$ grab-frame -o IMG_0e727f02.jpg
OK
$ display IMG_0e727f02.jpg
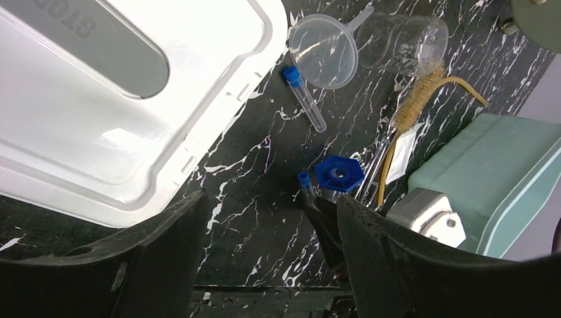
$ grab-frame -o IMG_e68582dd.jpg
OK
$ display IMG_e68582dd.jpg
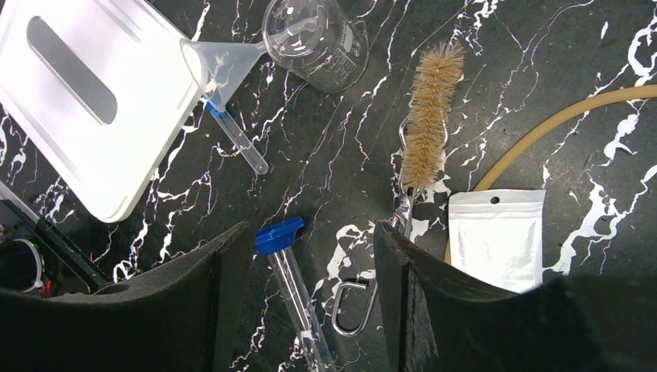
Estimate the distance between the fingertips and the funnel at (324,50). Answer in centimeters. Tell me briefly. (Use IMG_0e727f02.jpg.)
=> Estimated at 18.4 cm.
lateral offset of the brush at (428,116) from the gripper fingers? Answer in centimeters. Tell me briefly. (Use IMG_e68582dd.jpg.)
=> It comes to 7.3 cm right.
